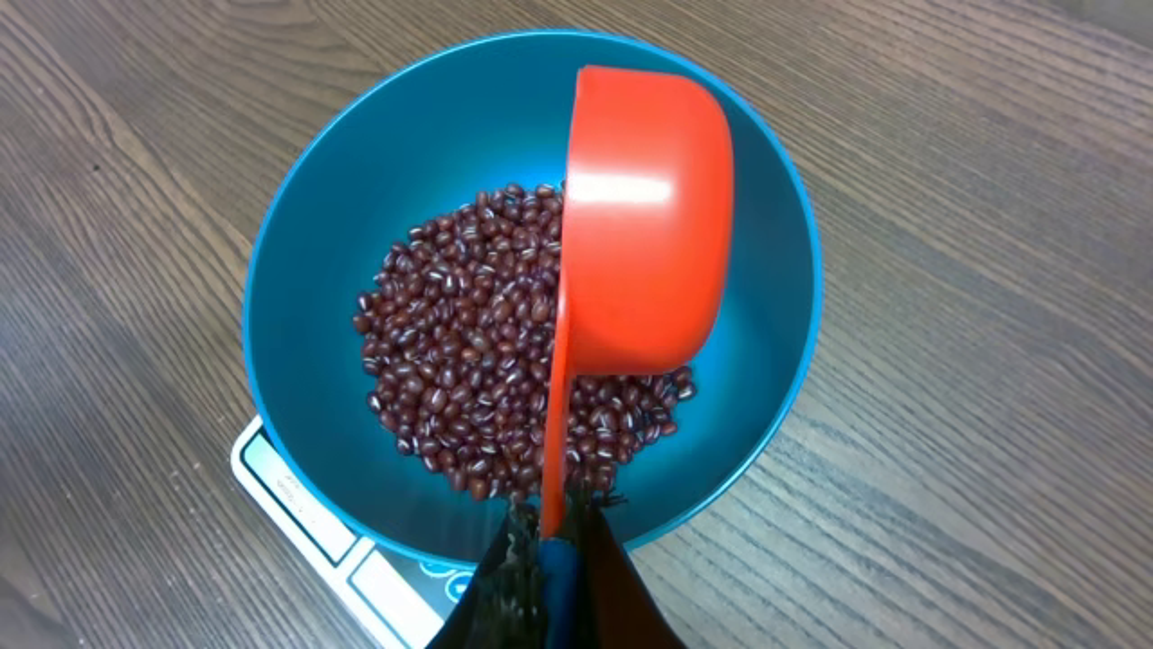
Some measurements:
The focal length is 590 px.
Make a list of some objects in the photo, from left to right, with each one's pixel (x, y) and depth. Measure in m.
1. white kitchen scale: [402, 603]; 0.222 m
2. blue bowl: [460, 121]; 0.219 m

